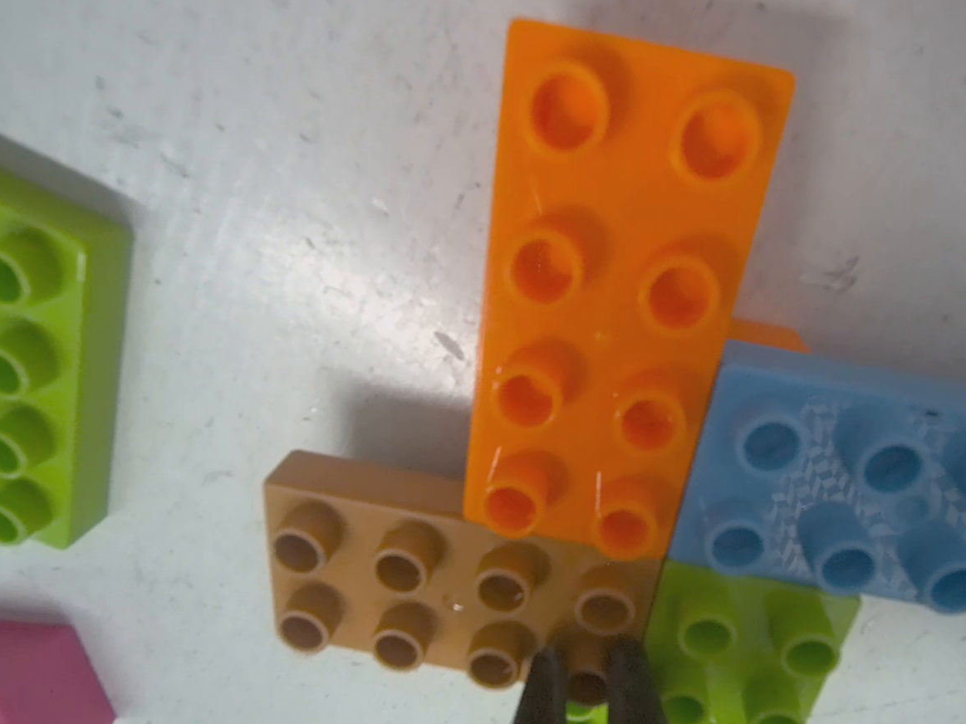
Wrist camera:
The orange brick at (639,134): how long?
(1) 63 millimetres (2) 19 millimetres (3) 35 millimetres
(1)
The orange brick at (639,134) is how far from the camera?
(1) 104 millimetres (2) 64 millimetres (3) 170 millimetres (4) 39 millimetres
(2)
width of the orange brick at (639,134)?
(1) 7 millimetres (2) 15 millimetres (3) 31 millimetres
(3)
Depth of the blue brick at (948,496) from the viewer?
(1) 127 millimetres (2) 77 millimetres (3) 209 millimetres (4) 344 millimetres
(2)
